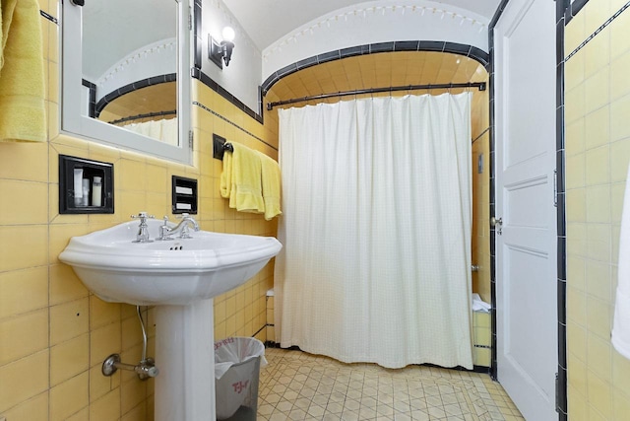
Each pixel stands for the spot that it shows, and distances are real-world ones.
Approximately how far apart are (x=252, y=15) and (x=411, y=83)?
129 centimetres

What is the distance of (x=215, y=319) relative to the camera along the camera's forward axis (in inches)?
54.6

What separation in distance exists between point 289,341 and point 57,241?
146 cm

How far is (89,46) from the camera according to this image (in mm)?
911

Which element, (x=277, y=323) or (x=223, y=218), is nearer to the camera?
(x=223, y=218)

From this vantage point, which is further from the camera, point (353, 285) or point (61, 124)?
point (353, 285)

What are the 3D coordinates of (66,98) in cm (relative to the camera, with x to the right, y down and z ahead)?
(-73, -33, 82)

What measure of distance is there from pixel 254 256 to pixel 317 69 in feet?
5.69

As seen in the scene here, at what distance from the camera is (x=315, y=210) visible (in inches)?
71.7

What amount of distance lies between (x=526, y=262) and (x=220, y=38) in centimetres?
190

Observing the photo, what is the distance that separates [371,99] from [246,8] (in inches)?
36.1

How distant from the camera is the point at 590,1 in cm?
85

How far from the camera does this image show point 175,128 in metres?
1.23

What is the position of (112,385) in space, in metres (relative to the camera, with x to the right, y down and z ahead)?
(-0.68, 0.59, 0.94)

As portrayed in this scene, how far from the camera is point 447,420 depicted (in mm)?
1255

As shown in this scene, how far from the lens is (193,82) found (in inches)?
51.9

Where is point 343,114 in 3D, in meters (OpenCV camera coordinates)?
(0.18, -0.61, 1.79)

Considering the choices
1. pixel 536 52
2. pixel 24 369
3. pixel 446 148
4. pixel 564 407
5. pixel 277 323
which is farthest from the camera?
pixel 277 323

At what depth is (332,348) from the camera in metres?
1.76

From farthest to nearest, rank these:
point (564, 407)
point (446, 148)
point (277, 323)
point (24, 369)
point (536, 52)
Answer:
1. point (277, 323)
2. point (446, 148)
3. point (536, 52)
4. point (564, 407)
5. point (24, 369)

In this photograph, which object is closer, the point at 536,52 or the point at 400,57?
the point at 536,52

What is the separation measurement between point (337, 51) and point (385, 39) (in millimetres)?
315

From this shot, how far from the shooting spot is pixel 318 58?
1915 millimetres
